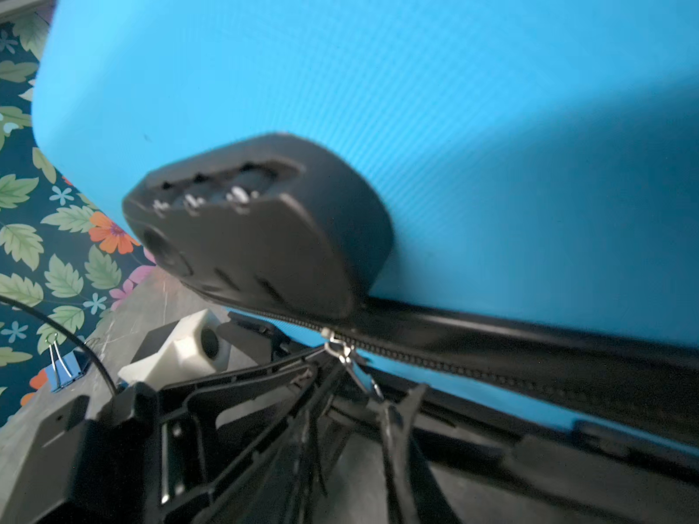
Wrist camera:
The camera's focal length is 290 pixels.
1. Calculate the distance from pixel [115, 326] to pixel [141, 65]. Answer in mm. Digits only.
500
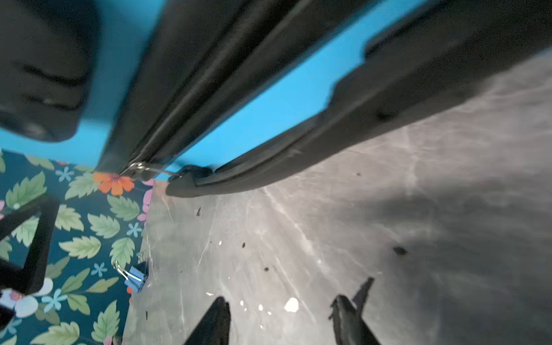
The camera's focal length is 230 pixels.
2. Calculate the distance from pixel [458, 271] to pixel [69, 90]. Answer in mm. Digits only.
151
